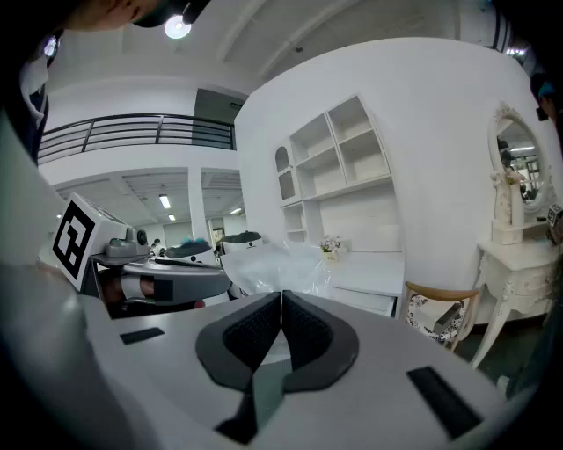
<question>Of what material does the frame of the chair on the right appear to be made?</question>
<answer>It appears to be made of wood.</answer>
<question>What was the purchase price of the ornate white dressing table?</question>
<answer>The price cannot be determined from the photograph.</answer>
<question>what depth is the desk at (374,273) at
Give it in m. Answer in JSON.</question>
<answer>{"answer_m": 0.58}</answer>
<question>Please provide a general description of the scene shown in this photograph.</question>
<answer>The photograph shows a bright, spacious interior with white walls, seen through a wide-angle lens with dark gripper fingers in the foreground. White furniture stands against a wall, including shelving and an ornate dressing table with an oval mirror. On the left, a railed upper level overlooks the space, and a device bearing a black-and-white square marker is visible.</answer>
